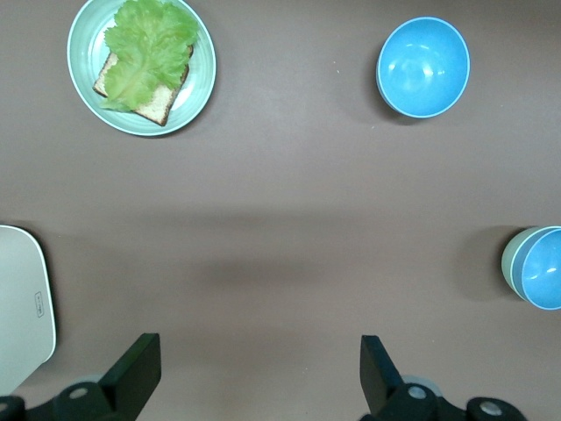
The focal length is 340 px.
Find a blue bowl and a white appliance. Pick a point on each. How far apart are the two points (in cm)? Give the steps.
Blue bowl: at (423, 60), depth ≈ 50.1 cm
White appliance: at (28, 333), depth ≈ 47.4 cm
Gap in the image plane ≈ 69.2 cm
Depth gap = 50.1 - 47.4 = 2.7 cm
Straight-line distance = √(gap in the image plane² + depth gap²) = √(69.2² + 2.7²) = 69.3 cm
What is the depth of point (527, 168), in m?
0.55
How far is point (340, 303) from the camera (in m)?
0.58
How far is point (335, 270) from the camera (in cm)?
56.7
